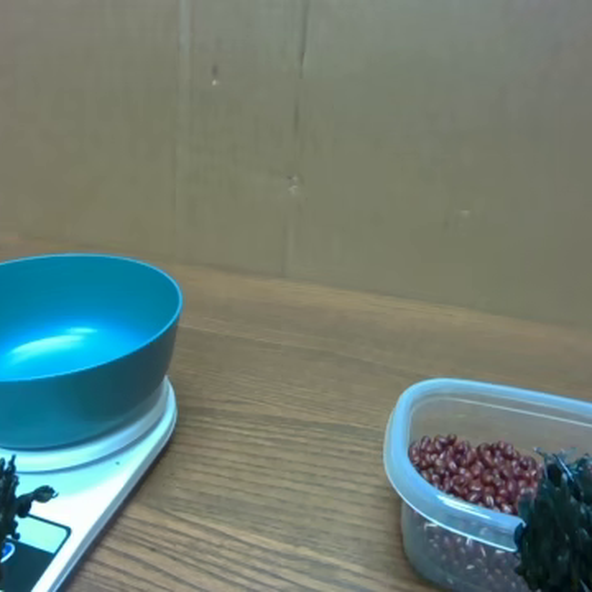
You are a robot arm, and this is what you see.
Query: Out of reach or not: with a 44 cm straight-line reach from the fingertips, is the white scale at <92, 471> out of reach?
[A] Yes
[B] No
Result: B
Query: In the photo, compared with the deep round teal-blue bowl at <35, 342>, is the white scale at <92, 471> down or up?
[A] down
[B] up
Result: A
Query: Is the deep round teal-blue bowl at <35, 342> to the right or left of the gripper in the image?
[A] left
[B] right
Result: A
